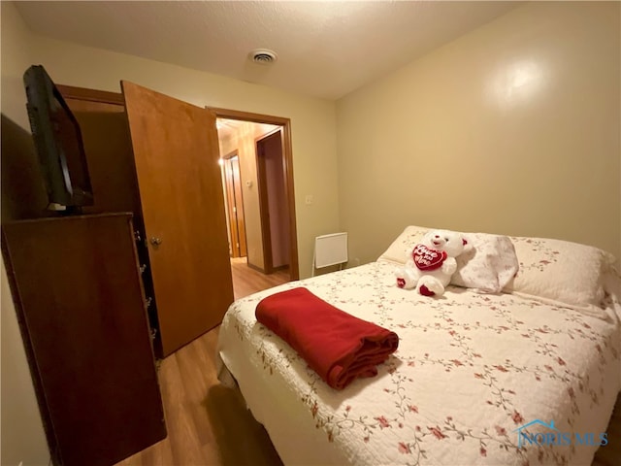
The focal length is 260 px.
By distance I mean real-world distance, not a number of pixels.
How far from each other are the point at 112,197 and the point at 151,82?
955 mm

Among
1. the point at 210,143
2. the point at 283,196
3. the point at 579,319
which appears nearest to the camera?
the point at 579,319

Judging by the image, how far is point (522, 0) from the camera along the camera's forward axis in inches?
61.4

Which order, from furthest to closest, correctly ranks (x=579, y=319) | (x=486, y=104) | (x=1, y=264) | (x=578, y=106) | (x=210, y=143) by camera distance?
(x=210, y=143)
(x=486, y=104)
(x=578, y=106)
(x=579, y=319)
(x=1, y=264)

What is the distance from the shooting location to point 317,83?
2553mm

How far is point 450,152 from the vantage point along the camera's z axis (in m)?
2.07

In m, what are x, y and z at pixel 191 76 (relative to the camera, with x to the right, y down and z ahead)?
(-1.00, -1.32, 2.18)

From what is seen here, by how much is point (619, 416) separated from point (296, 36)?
2.82m

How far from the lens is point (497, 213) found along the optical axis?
188 centimetres

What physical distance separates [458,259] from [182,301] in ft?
6.64

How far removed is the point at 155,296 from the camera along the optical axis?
1869 millimetres

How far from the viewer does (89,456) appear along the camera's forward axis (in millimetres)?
1154

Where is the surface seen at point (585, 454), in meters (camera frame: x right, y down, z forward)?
(0.83, 0.67, 0.78)

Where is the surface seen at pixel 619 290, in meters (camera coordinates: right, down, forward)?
(1.65, 0.31, 1.38)

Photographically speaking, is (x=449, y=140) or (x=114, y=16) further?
(x=449, y=140)

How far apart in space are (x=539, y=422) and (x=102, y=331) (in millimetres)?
1568

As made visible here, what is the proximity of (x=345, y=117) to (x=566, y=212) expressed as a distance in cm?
214

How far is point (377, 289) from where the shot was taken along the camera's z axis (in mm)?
1523

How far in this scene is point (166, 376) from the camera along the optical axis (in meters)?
1.75

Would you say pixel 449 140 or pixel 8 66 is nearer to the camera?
pixel 8 66

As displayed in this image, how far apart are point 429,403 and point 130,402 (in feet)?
4.37

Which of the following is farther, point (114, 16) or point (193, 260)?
point (193, 260)

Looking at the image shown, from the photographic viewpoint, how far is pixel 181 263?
6.73 ft
